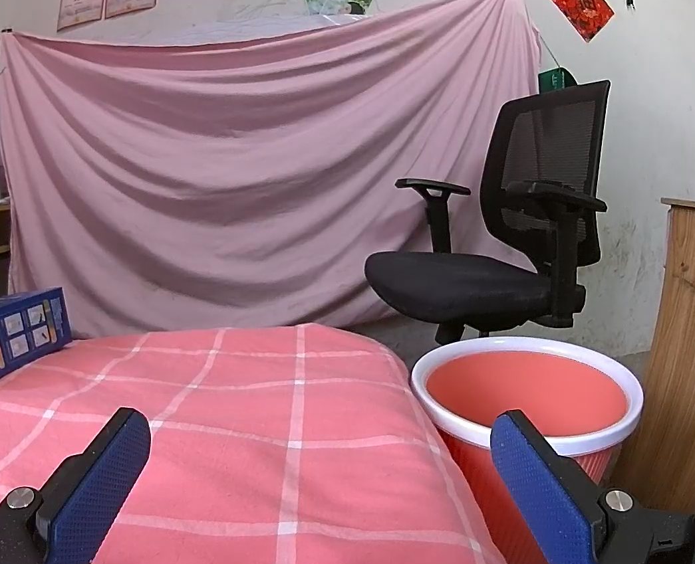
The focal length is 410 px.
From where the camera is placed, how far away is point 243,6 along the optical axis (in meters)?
1.094

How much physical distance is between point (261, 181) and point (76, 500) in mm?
1162

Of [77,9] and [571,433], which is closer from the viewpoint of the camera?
[571,433]

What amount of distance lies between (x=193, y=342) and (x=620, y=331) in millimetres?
1791

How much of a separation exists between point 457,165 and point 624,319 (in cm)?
109.5

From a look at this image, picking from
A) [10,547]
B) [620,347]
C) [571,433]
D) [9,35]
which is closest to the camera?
[10,547]

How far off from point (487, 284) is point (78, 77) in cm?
132.4

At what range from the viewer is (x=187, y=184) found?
1116 mm

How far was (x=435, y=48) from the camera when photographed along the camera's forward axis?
3.858ft

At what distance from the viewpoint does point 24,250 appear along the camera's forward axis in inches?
38.95

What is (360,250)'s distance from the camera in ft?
4.065

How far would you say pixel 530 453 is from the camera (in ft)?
0.282

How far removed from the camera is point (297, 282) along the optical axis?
3.993 feet

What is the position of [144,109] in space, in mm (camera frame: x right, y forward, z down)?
(-613, 1068, -539)

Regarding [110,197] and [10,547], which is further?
[110,197]

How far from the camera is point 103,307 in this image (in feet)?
3.649

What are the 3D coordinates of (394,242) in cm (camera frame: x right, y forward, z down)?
(14.2, 123.5, -11.9)
